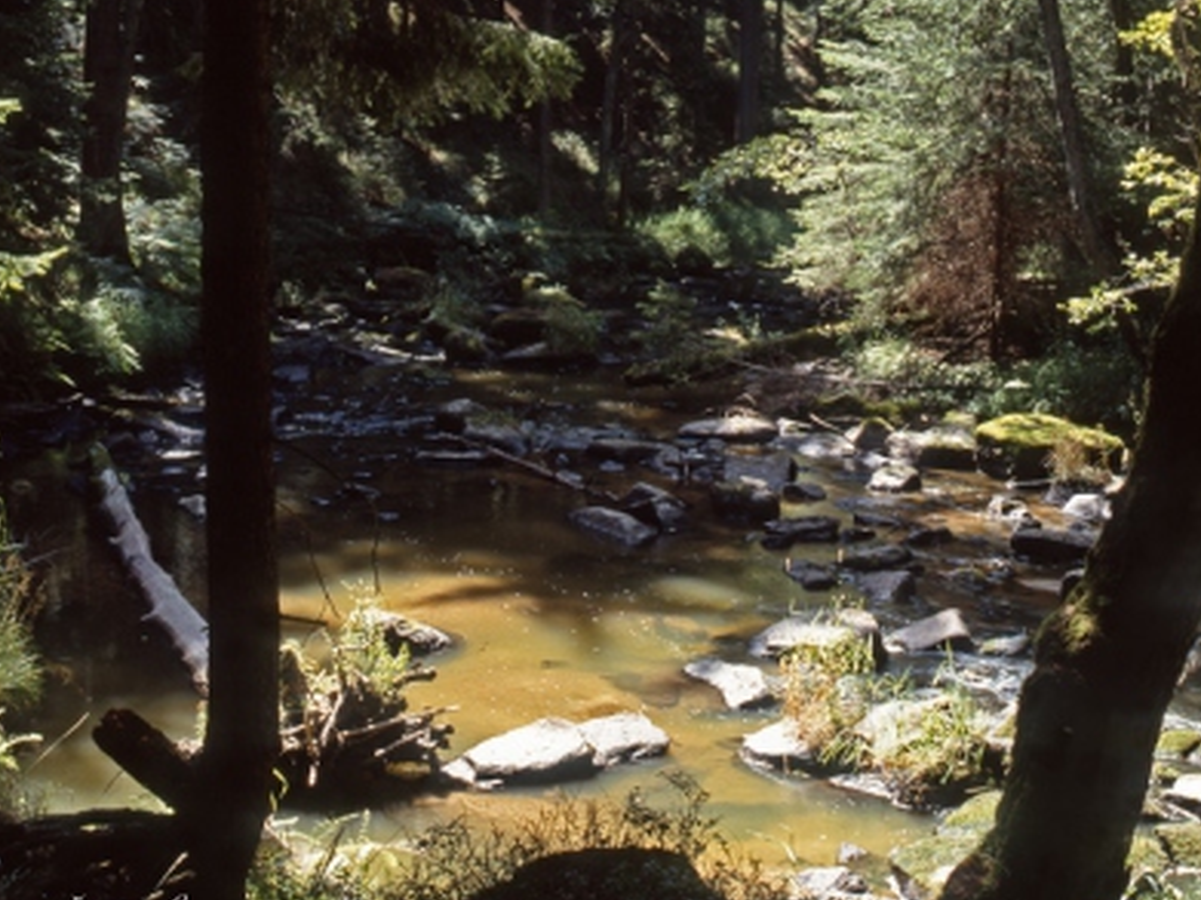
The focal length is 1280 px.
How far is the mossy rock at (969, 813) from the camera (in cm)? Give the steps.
Edge pixels: (936, 832), (1001, 793)
True span ≈ 45.3 cm
Span in the image = √((1001 - 936)² + (832 - 793)²) = 76 px
Depth = focal length × true span / span in the image = 1280 × 45.3 / 76 = 762.9 cm
